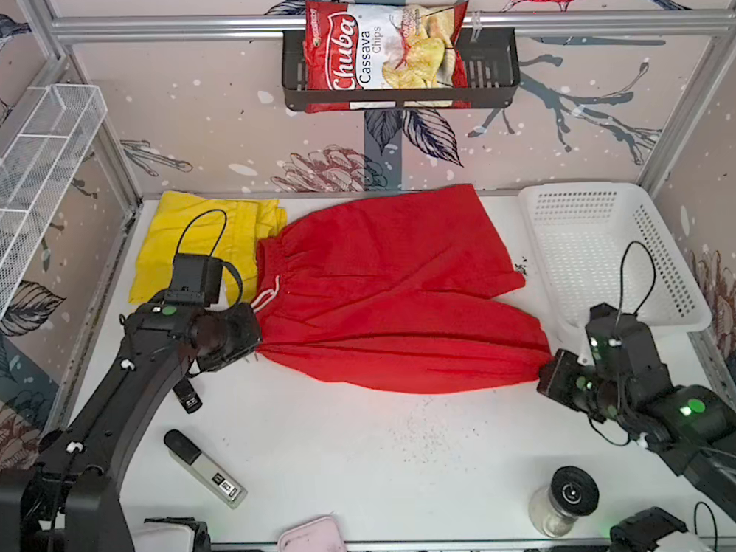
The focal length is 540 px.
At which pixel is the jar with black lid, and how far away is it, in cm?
(570, 494), 71.3 cm
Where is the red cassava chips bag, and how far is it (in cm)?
(349, 47), 90.9 cm
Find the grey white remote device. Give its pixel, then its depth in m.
(224, 486), 0.798 m
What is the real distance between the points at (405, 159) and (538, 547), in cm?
79.5
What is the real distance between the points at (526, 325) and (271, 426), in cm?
47.0
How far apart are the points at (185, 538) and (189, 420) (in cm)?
29.0
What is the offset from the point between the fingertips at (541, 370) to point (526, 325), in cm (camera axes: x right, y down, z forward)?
1.6, -4.9, 12.7
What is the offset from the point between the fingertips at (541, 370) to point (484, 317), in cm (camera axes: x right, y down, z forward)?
-6.0, -6.3, 11.5
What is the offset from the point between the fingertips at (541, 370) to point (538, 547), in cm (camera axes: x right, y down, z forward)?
-1.4, 24.9, -2.8
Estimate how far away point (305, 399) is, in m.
0.91
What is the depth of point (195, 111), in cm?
110.1
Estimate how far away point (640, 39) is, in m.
1.03
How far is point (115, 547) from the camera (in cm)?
42.7
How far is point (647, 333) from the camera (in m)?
0.59
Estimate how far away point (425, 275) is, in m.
1.09
